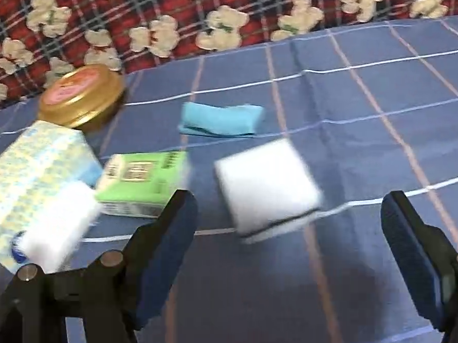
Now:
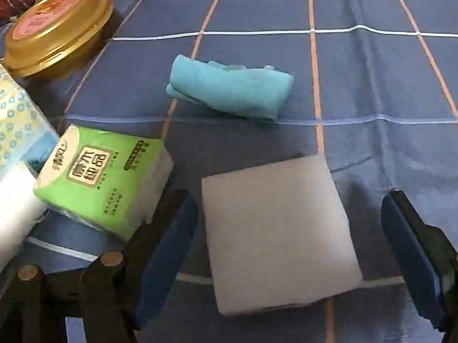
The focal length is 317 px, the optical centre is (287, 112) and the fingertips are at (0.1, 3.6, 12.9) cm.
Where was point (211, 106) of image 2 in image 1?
[212, 132]
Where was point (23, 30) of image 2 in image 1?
[54, 97]
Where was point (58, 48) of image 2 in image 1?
[87, 110]
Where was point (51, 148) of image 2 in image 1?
[99, 171]
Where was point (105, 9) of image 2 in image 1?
[118, 82]
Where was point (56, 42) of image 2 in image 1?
[85, 106]
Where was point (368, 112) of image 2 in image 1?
[316, 120]
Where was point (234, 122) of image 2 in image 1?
[228, 140]
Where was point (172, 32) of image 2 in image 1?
[171, 95]
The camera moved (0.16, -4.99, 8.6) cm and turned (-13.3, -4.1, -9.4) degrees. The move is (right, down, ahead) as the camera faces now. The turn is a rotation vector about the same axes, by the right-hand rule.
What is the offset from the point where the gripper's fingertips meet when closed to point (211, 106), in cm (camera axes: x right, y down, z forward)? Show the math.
Same point in image 1: (212, 132)
Lens distortion: small
Corrected for the turn = (212, 132) rotated by (13.3, 4.1, 9.4) degrees = (238, 48)
Shift in y = 48 - 106 = -58 px
Pixels from centre = 48 - 112 = -64 px
Depth = (focal length * move down - pixels from centre * move ahead) / shift = (317 * (-4.99) - (-64) * 8.6) / (-58) = (-1581.83 - (-550.4)) / (-58) = -1031.43 / (-58) = 17.8 cm
Right of the camera = (x - centre x) * depth / focal length = (211 - 287) * 17.8 / 317 = -4.3 cm
Down from the camera = (y - centre y) * depth / focal length = (106 - 112) * 17.8 / 317 = -0.3 cm
Offset = (right, down, depth) - fingertips = (-4.3, -0.3, 17.8) - (0.1, 3.6, 12.9) = (-4.4, -3.9, 4.9) cm
Between the fingers? no
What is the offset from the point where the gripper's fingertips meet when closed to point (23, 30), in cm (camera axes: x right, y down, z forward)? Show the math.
Same point in image 1: (54, 97)
Lens distortion: too large to triangulate
Depth ~ 19.4 cm
Right of the camera ~ -22.7 cm
Down from the camera ~ -7.1 cm
Offset = (right, down, depth) - fingertips = (-22.7, -7.1, 19.4) - (0.1, 3.6, 12.9) = (-22.8, -10.7, 6.5) cm
Between the fingers? no
